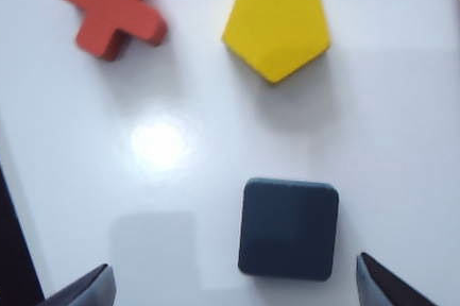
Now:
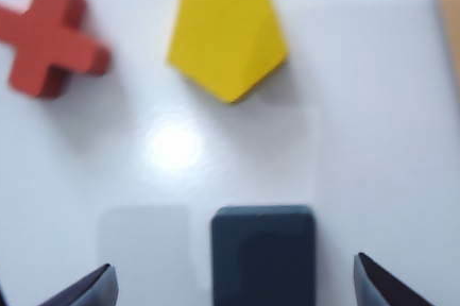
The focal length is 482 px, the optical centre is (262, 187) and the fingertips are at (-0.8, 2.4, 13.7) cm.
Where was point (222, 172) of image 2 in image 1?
[257, 145]
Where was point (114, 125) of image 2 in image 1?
[163, 92]
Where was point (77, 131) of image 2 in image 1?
[128, 93]
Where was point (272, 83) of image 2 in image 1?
[311, 71]
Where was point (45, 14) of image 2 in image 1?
out of view
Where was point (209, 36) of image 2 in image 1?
[263, 22]
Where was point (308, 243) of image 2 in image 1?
[331, 214]
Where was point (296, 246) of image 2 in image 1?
[320, 216]
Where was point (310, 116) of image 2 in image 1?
[342, 106]
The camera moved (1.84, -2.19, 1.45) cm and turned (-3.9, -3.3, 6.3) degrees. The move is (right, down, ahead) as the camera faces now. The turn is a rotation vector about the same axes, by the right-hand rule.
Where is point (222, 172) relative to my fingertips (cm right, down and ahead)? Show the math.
Match in image 1: (257, 145)
Lens distortion: small
With the camera's turn undone = (257, 145) rotated by (3.9, 3.3, -6.3) degrees = (278, 111)
Shift in y = 111 - 172 = -61 px
Pixels from centre = 111 - 187 = -76 px
Depth = (focal length * move down - pixels from centre * move ahead) / shift = (482 * (-2.19) - (-76) * 1.45) / (-61) = (-1055.58 - (-110.2)) / (-61) = -945.38 / (-61) = 15.5 cm
Right of the camera = (x - centre x) * depth / focal length = (222 - 262) * 15.5 / 482 = -1.3 cm
Down from the camera = (y - centre y) * depth / focal length = (172 - 187) * 15.5 / 482 = -0.5 cm
From the fingertips = (right, down, depth) - fingertips = (-1.3, -0.5, 15.5) - (-0.8, 2.4, 13.7) = (-0.5, -2.9, 1.8) cm
Would the fingertips close on that exact spot? no
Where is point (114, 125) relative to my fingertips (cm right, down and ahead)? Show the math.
Match in image 1: (163, 92)
Lens distortion: small
With the camera's turn undone = (163, 92) rotated by (3.9, 3.3, -6.3) degrees = (179, 69)
Shift in x = 179 - 114 = 65 px
Pixels from centre = 179 - 262 = -83 px
Depth = (focal length * move right - pixels from centre * move ahead) / shift = (482 * 1.84 - (-83) * 1.45) / 65 = (886.88 - (-120.35)) / 65 = 1007.23 / 65 = 15.5 cm
Right of the camera = (x - centre x) * depth / focal length = (114 - 262) * 15.5 / 482 = -4.8 cm
Down from the camera = (y - centre y) * depth / focal length = (125 - 187) * 15.5 / 482 = -2.0 cm
From the fingertips = (right, down, depth) - fingertips = (-4.8, -2.0, 15.5) - (-0.8, 2.4, 13.7) = (-4.0, -4.4, 1.8) cm
Would the fingertips close on that exact spot? no
